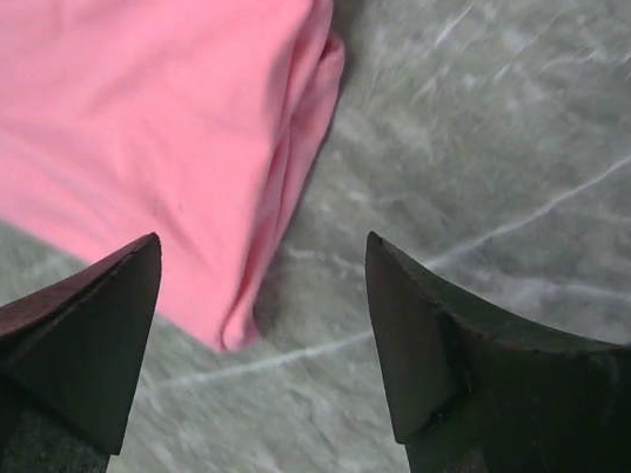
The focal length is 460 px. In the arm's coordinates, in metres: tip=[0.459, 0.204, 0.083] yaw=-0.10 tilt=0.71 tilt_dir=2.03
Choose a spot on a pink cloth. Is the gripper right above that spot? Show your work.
Pink cloth: at (128, 67)
Going straight down, the gripper lands at: (329, 190)
Gap right in the image ≈ -0.088 m
Gap up in the image ≈ 0.053 m
Image right, in the arm's axes = (cos(yaw), sin(yaw)) = (cos(-0.10), sin(-0.10)) = (0.995, -0.100)
Image up, in the arm's axes = (-sin(yaw), cos(yaw)) = (0.100, 0.995)
Move = gap right * image right + gap up * image up = -0.088 * (0.995, -0.100) + 0.053 * (0.100, 0.995) = (-0.082, 0.062) m
Goal = tip + move = (0.459, 0.204) + (-0.082, 0.062) = (0.377, 0.266) m
Length of the move = sqrt((-0.082)^2 + 0.062^2) = 0.103 m
Lined up (within 0.02 m)? 0.103 >= 0.02, so no
